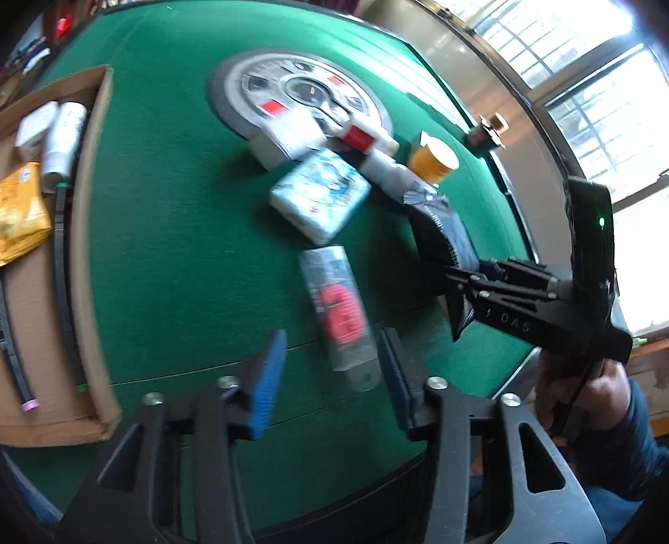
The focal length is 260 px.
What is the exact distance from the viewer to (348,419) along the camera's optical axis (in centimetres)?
17.3

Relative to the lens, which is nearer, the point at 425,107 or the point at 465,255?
the point at 465,255

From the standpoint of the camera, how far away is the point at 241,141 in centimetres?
19.5

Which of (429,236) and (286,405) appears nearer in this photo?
(286,405)

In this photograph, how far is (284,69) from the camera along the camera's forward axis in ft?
0.80

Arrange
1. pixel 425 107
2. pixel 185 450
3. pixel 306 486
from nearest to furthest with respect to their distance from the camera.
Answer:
pixel 185 450
pixel 306 486
pixel 425 107

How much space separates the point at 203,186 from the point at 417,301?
210 millimetres

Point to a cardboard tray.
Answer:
(81, 236)

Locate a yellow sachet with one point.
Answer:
(16, 212)

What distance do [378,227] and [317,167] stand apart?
7.9cm

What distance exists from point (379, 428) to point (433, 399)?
0.14m

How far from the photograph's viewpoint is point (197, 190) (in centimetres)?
16.9

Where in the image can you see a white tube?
[62, 142]

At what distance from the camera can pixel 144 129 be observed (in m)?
0.16

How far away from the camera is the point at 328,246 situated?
191 millimetres

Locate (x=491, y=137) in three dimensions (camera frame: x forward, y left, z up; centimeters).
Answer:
(34.7, -28.5, 24.3)

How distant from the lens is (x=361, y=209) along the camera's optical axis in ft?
0.76

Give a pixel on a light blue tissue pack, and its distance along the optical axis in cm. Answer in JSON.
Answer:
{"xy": [320, 194], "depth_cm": 19.2}

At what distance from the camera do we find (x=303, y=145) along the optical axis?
0.650 feet

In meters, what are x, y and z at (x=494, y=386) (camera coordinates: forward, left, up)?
(0.257, -0.207, -0.143)

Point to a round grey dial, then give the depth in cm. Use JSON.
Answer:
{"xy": [300, 95], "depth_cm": 24.0}

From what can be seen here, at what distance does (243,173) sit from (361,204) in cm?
10.9

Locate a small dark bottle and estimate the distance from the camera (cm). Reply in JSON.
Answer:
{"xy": [487, 131], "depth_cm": 34.5}
